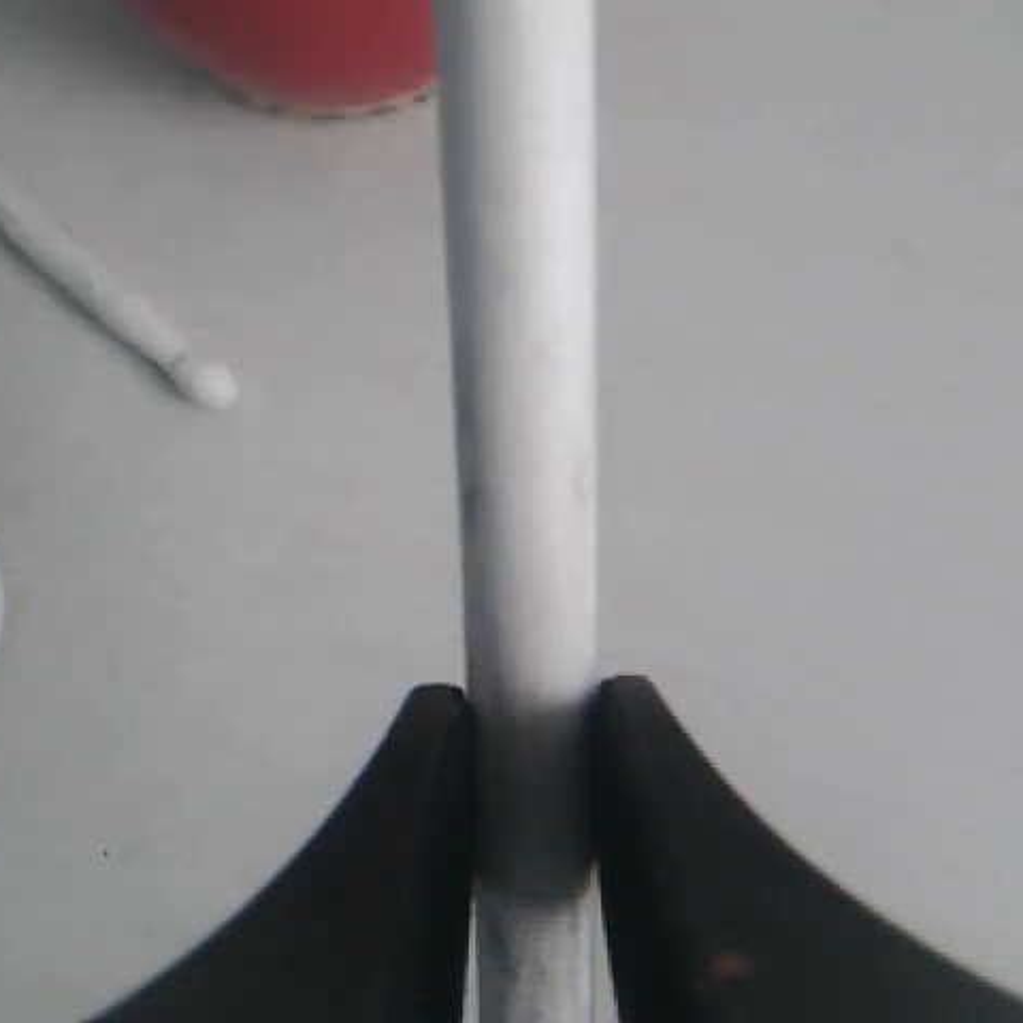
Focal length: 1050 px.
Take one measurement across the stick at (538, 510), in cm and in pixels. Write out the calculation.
Physical size ≈ 1.2 cm
Edge pixels: (462, 512), (592, 509)
Apparent size = sqrt((592 - 462)^2 + (512 - 509)^2) = 130 px
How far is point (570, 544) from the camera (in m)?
0.10
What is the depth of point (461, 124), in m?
0.09
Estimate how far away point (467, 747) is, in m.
0.10
